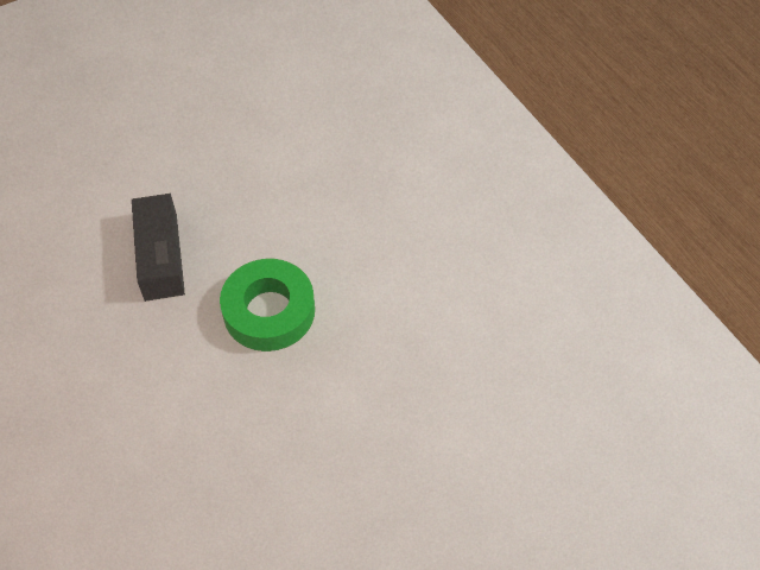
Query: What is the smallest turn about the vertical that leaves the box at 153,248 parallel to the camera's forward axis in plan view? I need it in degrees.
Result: roughly 12 degrees
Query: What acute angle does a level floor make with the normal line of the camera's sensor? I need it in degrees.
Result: roughly 57 degrees
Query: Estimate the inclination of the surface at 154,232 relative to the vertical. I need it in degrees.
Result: roughly 90 degrees
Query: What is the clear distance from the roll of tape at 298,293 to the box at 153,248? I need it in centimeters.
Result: roughly 3 centimeters
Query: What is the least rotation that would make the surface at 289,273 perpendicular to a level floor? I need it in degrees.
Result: roughly 90 degrees
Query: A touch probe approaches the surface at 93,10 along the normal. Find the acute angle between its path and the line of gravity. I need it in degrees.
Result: roughly 0 degrees
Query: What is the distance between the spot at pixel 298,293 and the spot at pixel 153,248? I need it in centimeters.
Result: roughly 11 centimeters
